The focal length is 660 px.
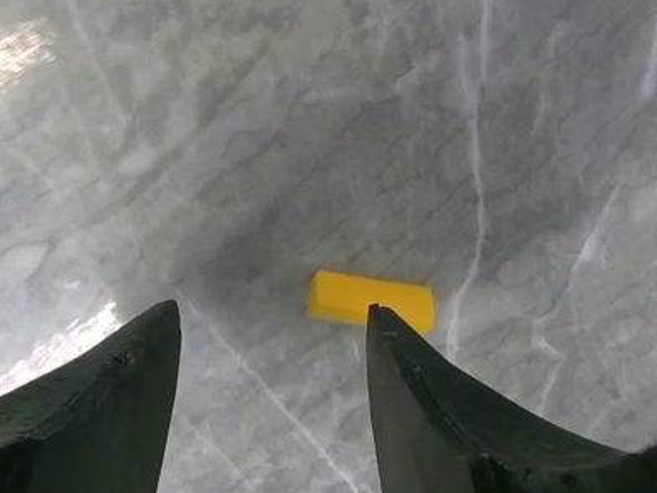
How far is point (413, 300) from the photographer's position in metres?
0.171

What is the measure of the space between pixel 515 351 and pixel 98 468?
126 millimetres

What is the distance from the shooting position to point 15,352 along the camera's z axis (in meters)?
0.164

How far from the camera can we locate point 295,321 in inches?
6.79

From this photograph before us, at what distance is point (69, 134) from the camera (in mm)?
149

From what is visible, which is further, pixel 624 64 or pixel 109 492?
pixel 624 64

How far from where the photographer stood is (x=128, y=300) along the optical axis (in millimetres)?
164

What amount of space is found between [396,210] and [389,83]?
0.031 metres

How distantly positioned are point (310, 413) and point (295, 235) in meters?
0.052

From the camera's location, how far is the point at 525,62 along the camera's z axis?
0.159m

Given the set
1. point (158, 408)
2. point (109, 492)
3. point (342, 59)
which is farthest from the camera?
point (342, 59)

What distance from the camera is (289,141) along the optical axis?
157 millimetres

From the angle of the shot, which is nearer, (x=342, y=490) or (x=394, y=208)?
(x=394, y=208)

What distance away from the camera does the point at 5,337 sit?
163mm

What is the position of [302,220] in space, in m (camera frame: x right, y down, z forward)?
(-0.007, -0.006, 0.164)

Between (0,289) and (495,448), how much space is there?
13.1 cm

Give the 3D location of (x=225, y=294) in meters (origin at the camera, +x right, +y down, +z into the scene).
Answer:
(-0.026, 0.012, 0.167)
